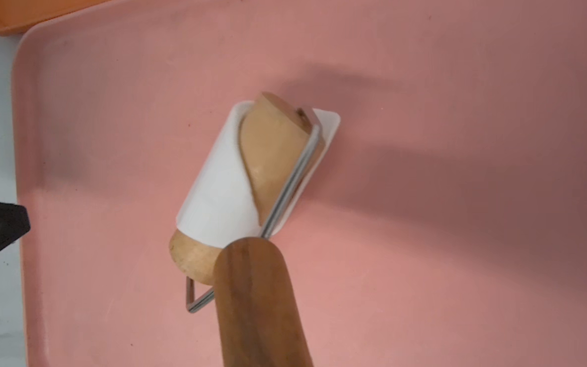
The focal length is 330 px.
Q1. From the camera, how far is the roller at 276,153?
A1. Close to 149 mm.

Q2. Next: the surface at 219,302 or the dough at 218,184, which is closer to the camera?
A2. The surface at 219,302 is nearer.

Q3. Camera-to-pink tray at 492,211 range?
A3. I'd say 172 mm.

